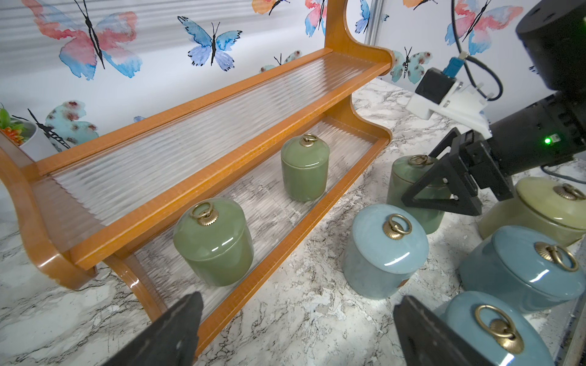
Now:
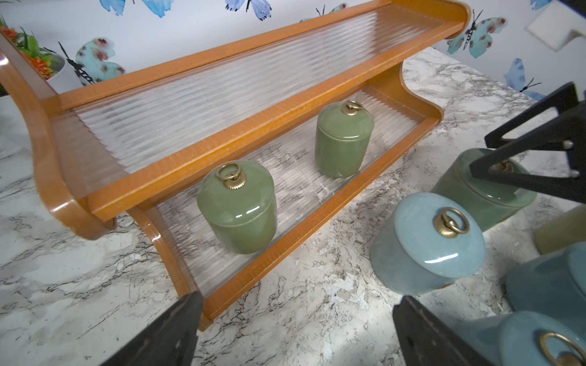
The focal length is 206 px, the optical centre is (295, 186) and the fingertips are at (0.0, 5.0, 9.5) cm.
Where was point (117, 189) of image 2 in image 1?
[98, 240]
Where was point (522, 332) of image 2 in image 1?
[464, 309]
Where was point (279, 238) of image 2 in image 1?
[256, 265]
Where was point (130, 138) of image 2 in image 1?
[106, 193]
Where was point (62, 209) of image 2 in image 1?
[49, 263]
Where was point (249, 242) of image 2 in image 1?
[228, 273]
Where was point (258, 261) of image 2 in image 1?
[238, 290]
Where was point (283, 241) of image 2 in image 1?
[260, 268]
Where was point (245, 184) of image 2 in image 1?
[218, 219]
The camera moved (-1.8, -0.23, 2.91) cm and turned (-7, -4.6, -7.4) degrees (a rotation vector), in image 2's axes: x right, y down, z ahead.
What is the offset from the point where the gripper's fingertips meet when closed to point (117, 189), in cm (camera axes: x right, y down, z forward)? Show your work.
Match in image 1: (98, 240)
Lens distortion: small
With the camera's turn undone = (98, 240) rotated by (7, 4.6, 7.4) degrees = (127, 189)
Shift in x = 127 - 117 = 10 px
Pixels from centre = 127 - 295 = -168 px
Depth = (focal length · move right - pixels from centre · move ahead) / shift = (206 · (-1.8) - (-168) · 2.91) / 10 = (-370.8 - (-488.88)) / 10 = 118.08 / 10 = 11.8 cm
Right of the camera = (x - centre x) · depth / focal length = (117 - 295) · 11.8 / 206 = -10.2 cm
Down from the camera = (y - centre y) · depth / focal length = (189 - 186) · 11.8 / 206 = 0.2 cm
From the fingertips = (right, down, depth) - fingertips = (-10.2, 0.2, 11.8) - (0.0, 5.0, 9.5) = (-10.2, -4.8, 2.3) cm
Between the fingers? no
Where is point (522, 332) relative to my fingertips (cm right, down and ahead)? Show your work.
Match in image 1: (464, 309)
Lens distortion: small
With the camera's turn undone = (464, 309) rotated by (7, 4.6, 7.4) degrees = (464, 305)
Shift in x = 464 - 522 = -58 px
Pixels from centre = 464 - 295 = 169 px
Depth = (focal length · move right - pixels from centre · move ahead) / shift = (206 · (-1.8) - 169 · 2.91) / (-58) = (-370.8 - 491.79) / (-58) = -862.59 / (-58) = 14.9 cm
Right of the camera ≈ 16.5 cm
Down from the camera ≈ 10.0 cm
From the fingertips = (right, down, depth) - fingertips = (16.5, 10.0, 14.9) - (0.0, 5.0, 9.5) = (16.5, 5.0, 5.4) cm
Between the fingers? no
